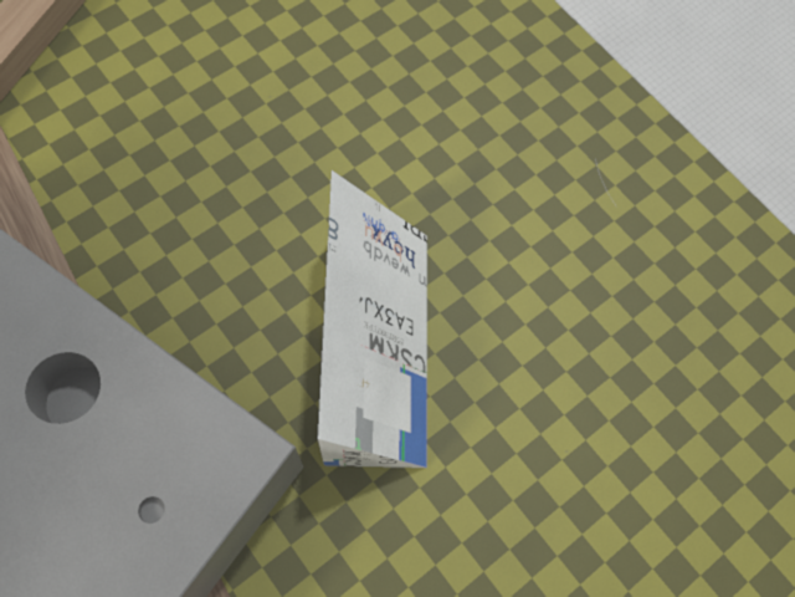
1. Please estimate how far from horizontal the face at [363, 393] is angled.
53 degrees.
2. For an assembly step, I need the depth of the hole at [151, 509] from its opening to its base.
3 mm.
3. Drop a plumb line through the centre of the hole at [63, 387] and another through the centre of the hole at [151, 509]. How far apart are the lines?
45 mm.
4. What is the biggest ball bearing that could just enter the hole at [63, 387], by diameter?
21 mm.
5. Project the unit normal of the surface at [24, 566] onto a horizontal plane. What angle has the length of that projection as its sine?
0 degrees.
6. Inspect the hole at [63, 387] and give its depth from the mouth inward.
17 mm.
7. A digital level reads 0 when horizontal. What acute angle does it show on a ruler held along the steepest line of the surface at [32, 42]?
90 degrees.
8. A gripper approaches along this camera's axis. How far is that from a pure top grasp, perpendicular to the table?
21 degrees.
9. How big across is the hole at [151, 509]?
7 mm.
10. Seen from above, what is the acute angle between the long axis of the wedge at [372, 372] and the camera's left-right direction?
89 degrees.
